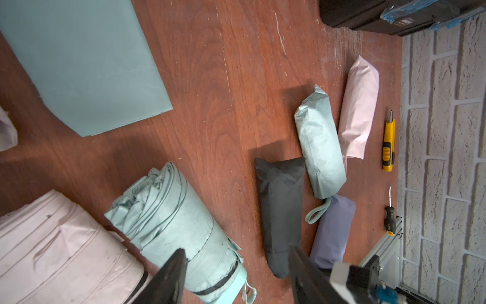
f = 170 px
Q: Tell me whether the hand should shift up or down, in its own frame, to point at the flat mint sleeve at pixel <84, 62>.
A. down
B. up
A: B
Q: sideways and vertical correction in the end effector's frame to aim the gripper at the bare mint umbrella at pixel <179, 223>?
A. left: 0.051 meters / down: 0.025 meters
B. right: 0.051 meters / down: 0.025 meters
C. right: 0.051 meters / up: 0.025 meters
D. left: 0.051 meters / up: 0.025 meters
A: A
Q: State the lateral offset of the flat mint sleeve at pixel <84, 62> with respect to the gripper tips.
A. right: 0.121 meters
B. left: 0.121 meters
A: B
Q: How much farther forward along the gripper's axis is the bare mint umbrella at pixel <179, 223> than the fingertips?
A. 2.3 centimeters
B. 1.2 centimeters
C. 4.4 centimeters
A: C
